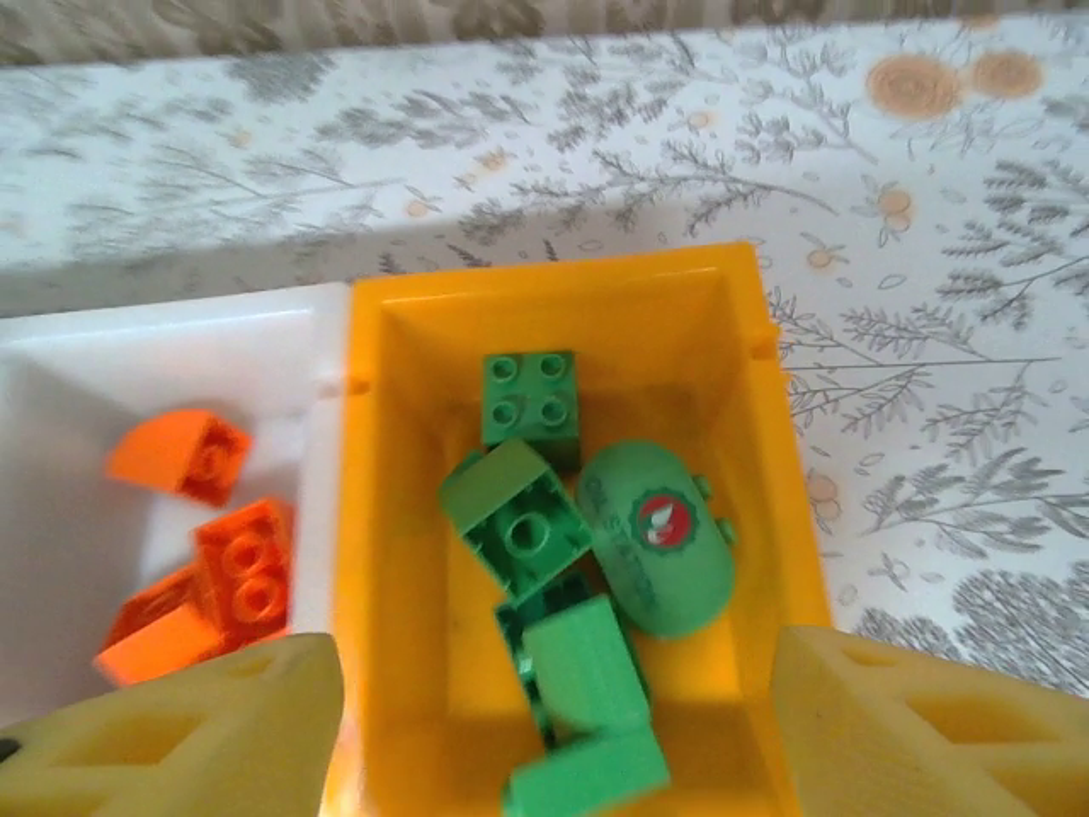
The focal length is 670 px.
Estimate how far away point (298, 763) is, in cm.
8.0
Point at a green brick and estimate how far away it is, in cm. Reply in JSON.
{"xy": [599, 773], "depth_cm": 16.6}
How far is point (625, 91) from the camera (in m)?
0.317
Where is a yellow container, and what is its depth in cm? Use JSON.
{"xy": [671, 332], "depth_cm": 22.1}
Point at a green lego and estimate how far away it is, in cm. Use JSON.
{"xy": [531, 390], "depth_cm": 22.0}
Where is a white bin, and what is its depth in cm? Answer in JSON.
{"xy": [256, 358], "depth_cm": 21.1}
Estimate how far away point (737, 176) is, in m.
0.293
